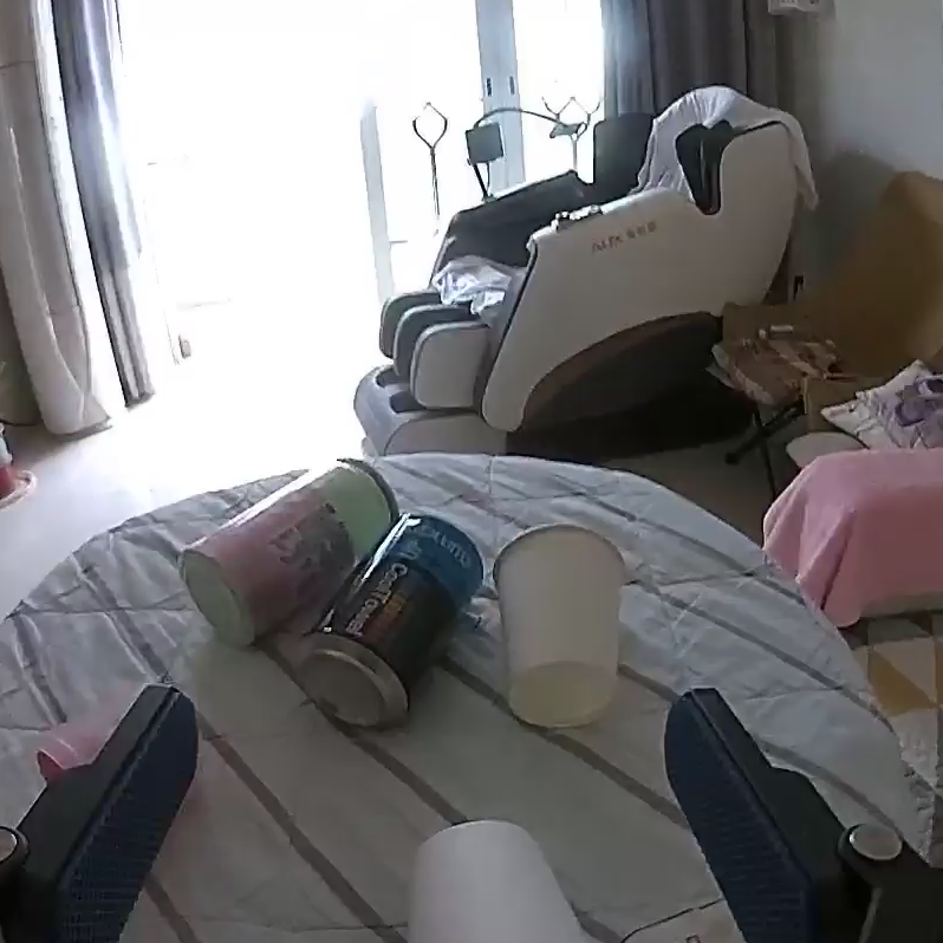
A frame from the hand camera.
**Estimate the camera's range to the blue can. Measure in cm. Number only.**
34.4

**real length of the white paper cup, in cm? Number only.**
10.5

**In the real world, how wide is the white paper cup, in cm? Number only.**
6.0

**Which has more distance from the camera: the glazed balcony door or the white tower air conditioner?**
glazed balcony door

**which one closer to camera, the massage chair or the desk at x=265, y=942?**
desk

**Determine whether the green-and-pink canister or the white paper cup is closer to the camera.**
white paper cup

